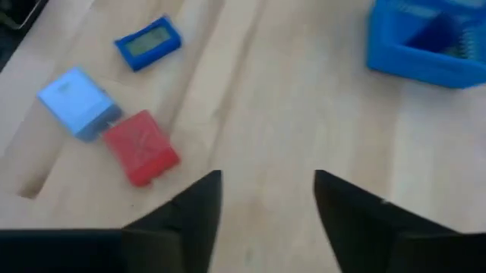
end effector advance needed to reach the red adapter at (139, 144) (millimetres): 106
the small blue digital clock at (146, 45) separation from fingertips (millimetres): 227
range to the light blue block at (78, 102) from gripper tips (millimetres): 203
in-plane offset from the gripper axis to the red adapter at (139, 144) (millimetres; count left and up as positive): [+105, -26]
